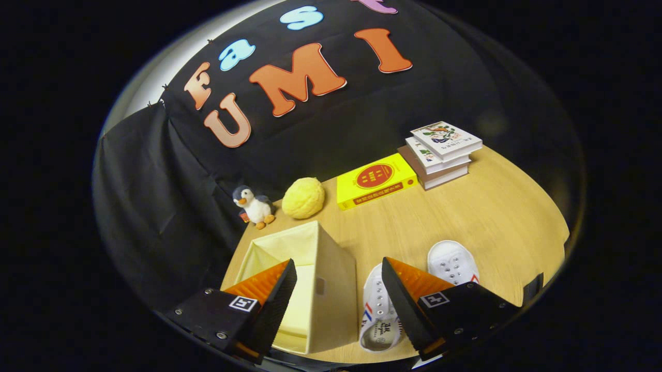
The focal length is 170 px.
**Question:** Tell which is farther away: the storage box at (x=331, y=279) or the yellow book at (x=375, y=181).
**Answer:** My answer is the yellow book.

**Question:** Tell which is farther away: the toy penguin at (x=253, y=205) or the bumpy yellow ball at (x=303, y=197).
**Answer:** My answer is the toy penguin.

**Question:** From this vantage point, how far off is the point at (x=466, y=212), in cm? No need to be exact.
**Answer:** I'd say 31 centimeters.

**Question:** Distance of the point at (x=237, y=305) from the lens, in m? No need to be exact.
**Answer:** I'd say 0.06 meters.

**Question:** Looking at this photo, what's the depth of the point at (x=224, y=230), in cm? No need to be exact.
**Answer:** Maybe 91 centimeters.

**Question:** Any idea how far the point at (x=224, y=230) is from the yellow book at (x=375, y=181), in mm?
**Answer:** roughly 996 millimeters

